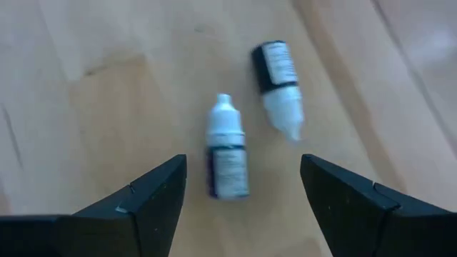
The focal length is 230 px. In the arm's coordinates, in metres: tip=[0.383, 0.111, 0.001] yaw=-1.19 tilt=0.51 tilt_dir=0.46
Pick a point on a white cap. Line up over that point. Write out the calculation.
White cap: at (224, 123)
Going straight down, the gripper lands at: (250, 166)
Offset right in the picture ≈ -0.012 m
Offset up in the picture ≈ 0.019 m
Picture right, in the arm's axes = (cos(yaw), sin(yaw)) = (cos(-1.19), sin(-1.19)) = (0.372, -0.928)
Picture up, in the arm's axes = (-sin(yaw), cos(yaw)) = (0.928, 0.372)
Move = offset right · picture right + offset up · picture up = -0.012 · (0.372, -0.928) + 0.019 · (0.928, 0.372) = (0.013, 0.018) m
Goal = tip + move = (0.383, 0.111) + (0.013, 0.018) = (0.396, 0.129) m
Distance to move = √(0.013² + 0.018²) = 0.022 m
Already lined up (within 0.02 m)? 0.022 ≥ 0.02, so no
